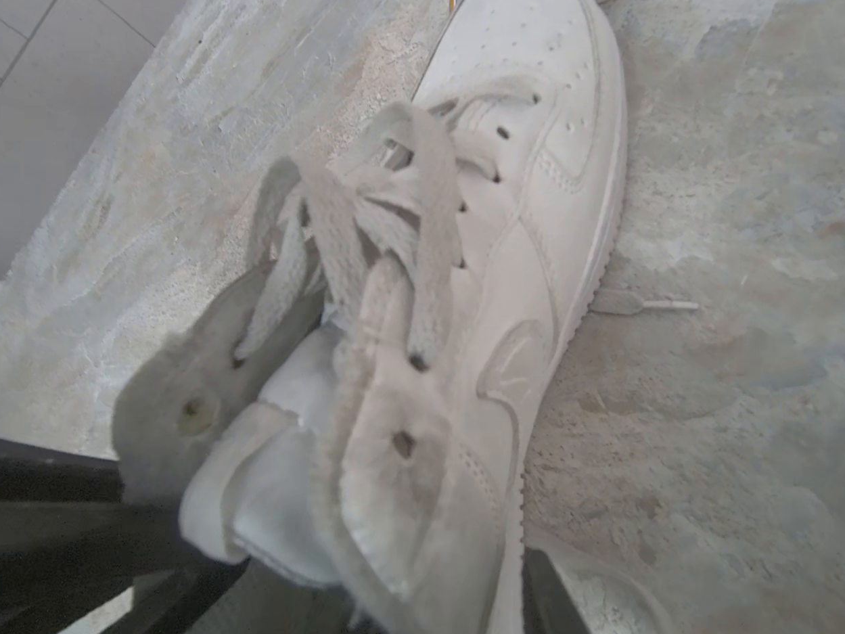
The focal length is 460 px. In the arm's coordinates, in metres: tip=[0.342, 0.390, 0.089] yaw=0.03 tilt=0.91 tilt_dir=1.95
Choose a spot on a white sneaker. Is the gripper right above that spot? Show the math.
White sneaker: at (481, 223)
Where the gripper would land: (546, 545)
Offset right in the image ~ 0.005 m (as if seen from straight overhead; perspective puts the point's pixel left of the landing spot)
Offset up in the image ~ 0.077 m
Image right, in the arm's axes = (cos(yaw), sin(yaw)) = (cos(0.03), sin(0.03)) = (1.000, 0.030)
Image up, in the arm's axes = (-sin(yaw), cos(yaw)) = (-0.030, 1.000)
Move = offset right * image right + offset up * image up = 0.005 * (1.000, 0.030) + 0.077 * (-0.030, 1.000) = (0.003, 0.077) m
Target = tip + move = (0.342, 0.390) + (0.003, 0.077) = (0.345, 0.467) m
Length of the move = sqrt(0.003**2 + 0.077**2) = 0.077 m
Lined up (within 0.02 m)? 0.077 >= 0.02, so no
